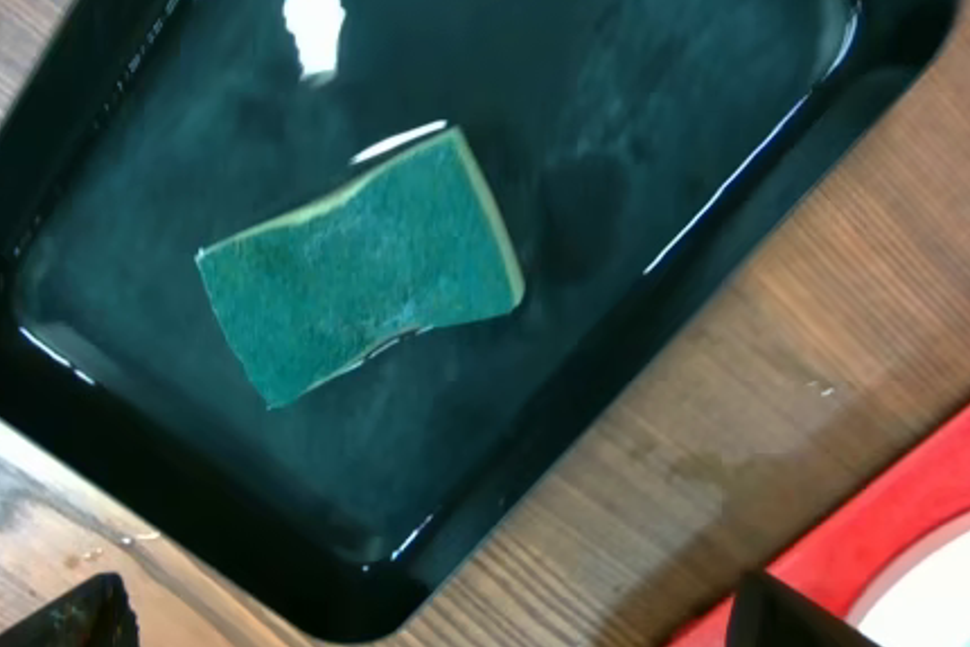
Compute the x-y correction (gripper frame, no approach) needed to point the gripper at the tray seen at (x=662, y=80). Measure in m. right 0.071, up 0.049
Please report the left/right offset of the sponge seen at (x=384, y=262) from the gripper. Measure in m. left 0.015
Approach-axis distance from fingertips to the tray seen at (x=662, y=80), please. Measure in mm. 171
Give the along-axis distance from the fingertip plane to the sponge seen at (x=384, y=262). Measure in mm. 139
